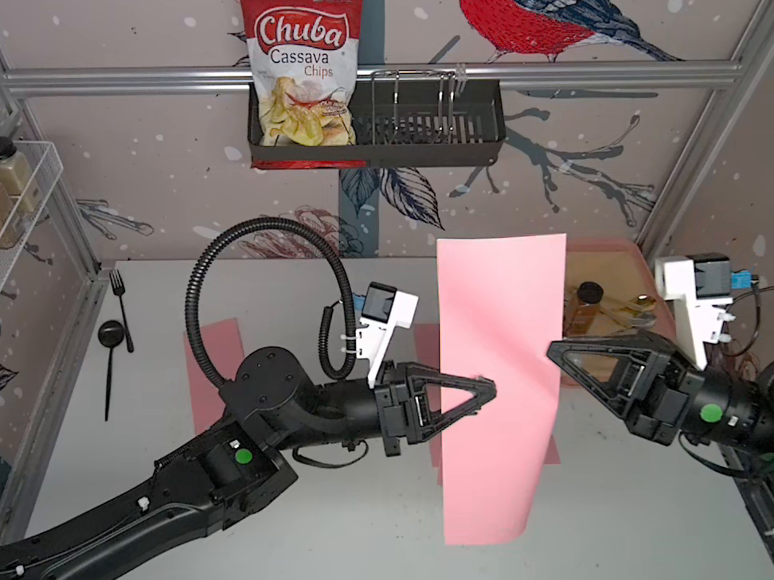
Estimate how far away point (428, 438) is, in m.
0.519
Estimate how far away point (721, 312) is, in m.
0.459
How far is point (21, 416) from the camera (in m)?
1.034
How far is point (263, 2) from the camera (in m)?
0.849
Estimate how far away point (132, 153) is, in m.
1.094
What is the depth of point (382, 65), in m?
0.969
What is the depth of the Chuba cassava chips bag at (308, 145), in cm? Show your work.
Edge pixels: (261, 145), (354, 145)
Physical size ≈ 14.4 cm
Apparent size = 354 - 261 = 93 px
Focal length ≈ 580 px
Distance from the camera = focal length · physical size / apparent size = 580 · 14.4 / 93 = 89.8 cm
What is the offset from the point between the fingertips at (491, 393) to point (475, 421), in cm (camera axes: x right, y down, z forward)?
-1.3, 2.6, 0.4
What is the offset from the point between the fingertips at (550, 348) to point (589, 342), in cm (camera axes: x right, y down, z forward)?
2.8, -0.6, -1.4
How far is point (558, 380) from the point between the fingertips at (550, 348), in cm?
3.3
